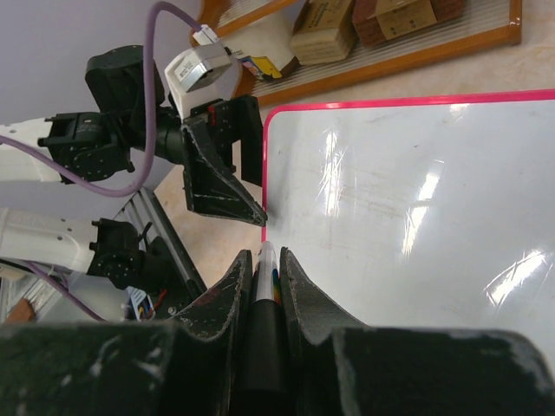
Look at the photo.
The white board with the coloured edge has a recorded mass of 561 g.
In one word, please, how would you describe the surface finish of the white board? Glossy
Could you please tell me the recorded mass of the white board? 561 g
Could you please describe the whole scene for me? A wrist or gripper camera looks down past dark gripper fingers at a glossy white board with a pink-red edge. Another robot arm with a black gripper and a purple cable reaches in from the left, close to the board's edge. Behind the board, a wood-edged tray or shelf holds a few box-like items.
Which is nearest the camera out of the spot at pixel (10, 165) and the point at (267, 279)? The point at (267, 279)
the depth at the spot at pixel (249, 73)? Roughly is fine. 71 centimeters
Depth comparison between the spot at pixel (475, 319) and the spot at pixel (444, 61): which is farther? The spot at pixel (444, 61)
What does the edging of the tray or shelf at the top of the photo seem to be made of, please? It looks like wood.
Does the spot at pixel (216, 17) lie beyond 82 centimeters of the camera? No
